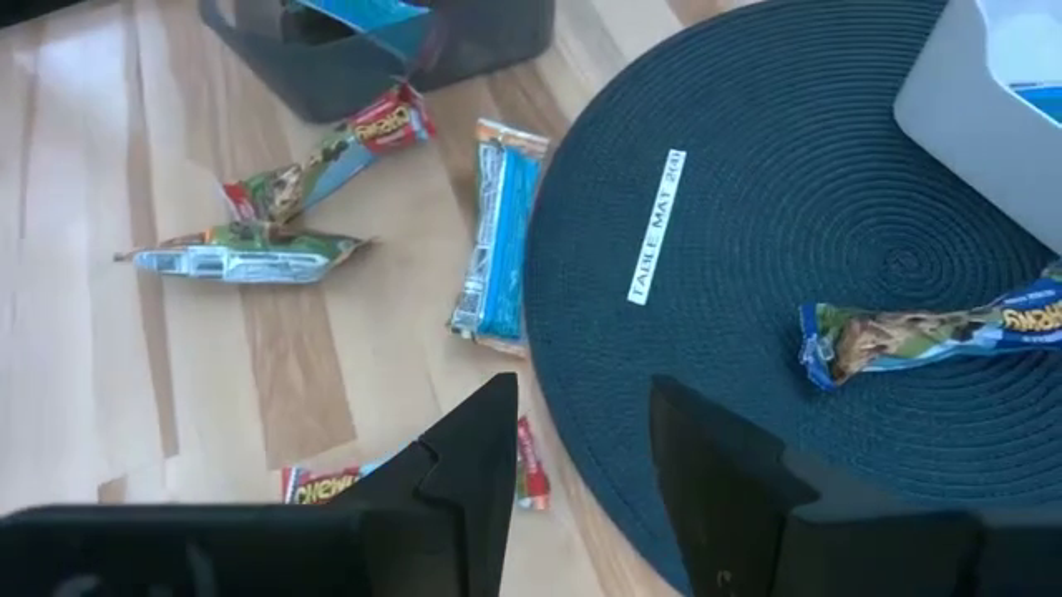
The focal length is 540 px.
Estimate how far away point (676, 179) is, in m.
0.304
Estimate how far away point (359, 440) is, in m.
0.268
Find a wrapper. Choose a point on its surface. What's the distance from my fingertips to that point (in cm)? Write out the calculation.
Where the fingertips would meet: at (586, 393), depth ≈ 10.9 cm
Wrapper: at (244, 251), depth ≈ 29.4 cm
Ahead = object depth − fingertip depth = 29.4 − 10.9 = 18.5 cm
Right of the fingertips ≈ -16.9 cm
Down from the fingertips ≈ -4.6 cm
Distance = √(ahead² + right² + down²) = √(18.5² + (-16.9)² + (-4.6)²) = 25.5 cm
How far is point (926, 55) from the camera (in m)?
0.268
